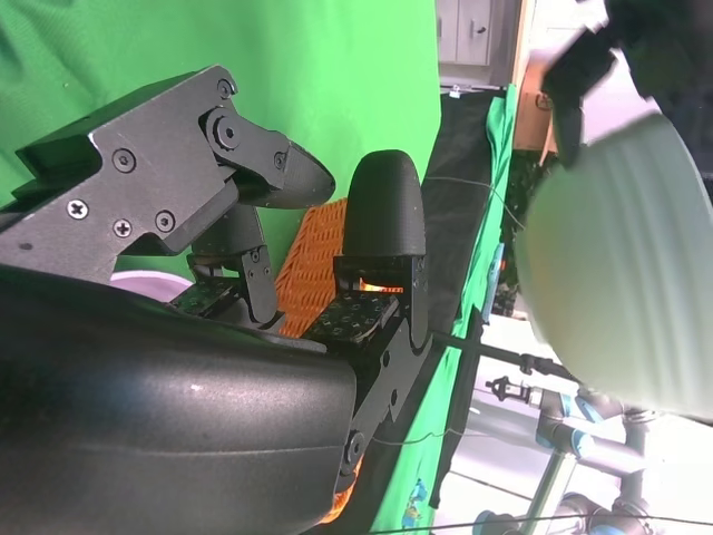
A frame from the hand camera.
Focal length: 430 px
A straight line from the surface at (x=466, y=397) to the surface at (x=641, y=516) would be 68.0 cm long.
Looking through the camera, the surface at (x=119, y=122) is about 6.9 cm away.
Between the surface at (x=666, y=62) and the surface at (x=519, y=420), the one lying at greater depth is the surface at (x=519, y=420).
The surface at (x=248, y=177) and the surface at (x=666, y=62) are 26.5 cm apart.
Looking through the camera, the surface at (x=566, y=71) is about 26.0 cm away.
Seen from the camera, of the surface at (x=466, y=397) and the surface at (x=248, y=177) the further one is the surface at (x=466, y=397).
